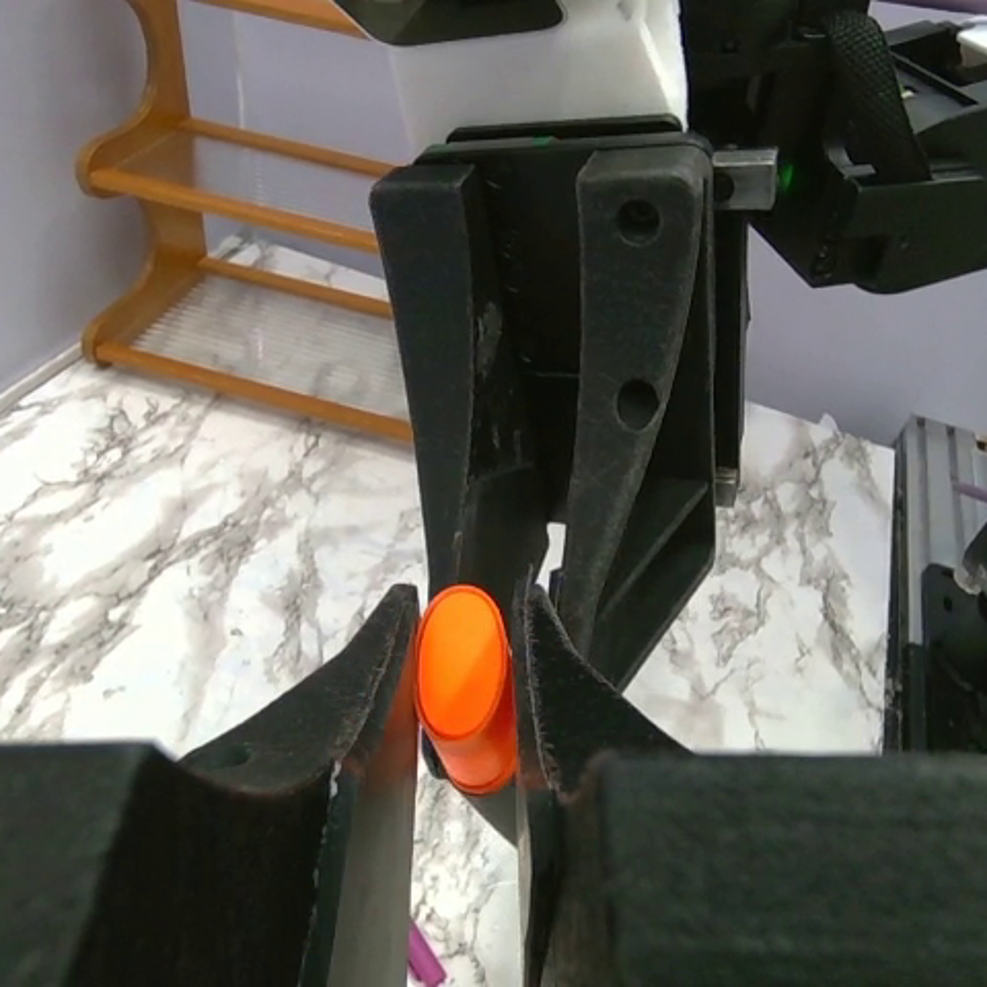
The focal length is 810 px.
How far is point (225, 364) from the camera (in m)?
0.722
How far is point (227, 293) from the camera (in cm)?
79.5
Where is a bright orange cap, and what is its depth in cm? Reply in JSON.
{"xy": [465, 677], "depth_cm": 12.6}
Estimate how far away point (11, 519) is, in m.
0.566
